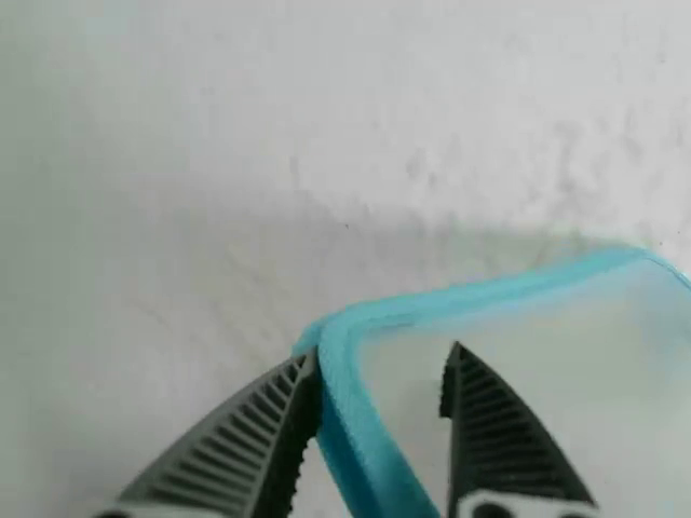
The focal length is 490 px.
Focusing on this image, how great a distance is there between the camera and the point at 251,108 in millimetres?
213

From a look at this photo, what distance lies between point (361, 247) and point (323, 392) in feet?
0.374

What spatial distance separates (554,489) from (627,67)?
0.621 ft

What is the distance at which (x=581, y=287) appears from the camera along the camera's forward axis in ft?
0.775

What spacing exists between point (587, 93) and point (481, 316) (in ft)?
0.349

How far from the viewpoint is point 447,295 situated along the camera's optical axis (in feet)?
0.759

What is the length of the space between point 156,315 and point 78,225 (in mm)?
56

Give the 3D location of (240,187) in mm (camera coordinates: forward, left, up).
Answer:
(224, 43, 30)

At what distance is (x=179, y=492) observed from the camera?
83mm

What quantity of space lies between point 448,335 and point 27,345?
0.685 ft

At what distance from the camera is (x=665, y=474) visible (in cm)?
24.8

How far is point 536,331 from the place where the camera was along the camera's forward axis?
9.17 inches

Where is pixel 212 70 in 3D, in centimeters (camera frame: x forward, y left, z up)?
(20.9, 5.2, 7.7)

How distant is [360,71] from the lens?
0.682 feet

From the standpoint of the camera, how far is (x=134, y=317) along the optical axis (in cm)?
24.3

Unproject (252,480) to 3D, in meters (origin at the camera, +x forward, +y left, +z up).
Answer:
(0.087, 0.014, -0.040)

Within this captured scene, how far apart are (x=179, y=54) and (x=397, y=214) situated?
0.382 ft

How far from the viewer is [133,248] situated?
23.4cm
